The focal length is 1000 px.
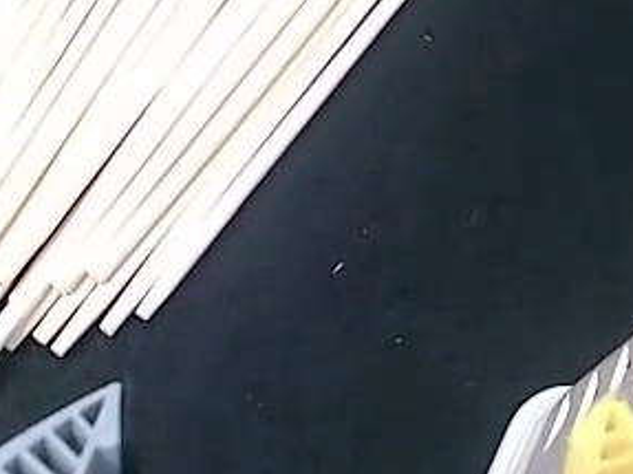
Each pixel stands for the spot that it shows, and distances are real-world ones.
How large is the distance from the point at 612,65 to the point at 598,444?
201 millimetres

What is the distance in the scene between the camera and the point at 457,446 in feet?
0.867

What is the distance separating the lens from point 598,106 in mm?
302

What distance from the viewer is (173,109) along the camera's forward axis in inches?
11.17

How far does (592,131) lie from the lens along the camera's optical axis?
0.299 m

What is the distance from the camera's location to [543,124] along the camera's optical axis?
0.297 m

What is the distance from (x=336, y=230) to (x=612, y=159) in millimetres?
81

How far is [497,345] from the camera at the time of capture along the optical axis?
0.275m

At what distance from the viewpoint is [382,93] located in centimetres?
29.5

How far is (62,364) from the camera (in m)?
0.259

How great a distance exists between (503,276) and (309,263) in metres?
0.052

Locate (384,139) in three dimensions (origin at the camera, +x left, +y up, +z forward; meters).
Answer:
(-0.019, 0.028, 0.290)

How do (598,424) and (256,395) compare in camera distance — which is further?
(256,395)

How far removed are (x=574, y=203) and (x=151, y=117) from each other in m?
0.120

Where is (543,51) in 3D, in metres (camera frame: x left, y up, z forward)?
(-0.066, 0.054, 0.305)

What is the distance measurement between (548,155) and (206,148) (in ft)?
0.316

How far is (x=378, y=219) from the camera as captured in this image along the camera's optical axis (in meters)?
0.281

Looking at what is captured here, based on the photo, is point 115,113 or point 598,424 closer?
point 598,424

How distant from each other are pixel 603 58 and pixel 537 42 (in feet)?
0.064

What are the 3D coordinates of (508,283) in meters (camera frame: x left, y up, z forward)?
(-0.051, -0.012, 0.281)

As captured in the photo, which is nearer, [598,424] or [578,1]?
[598,424]
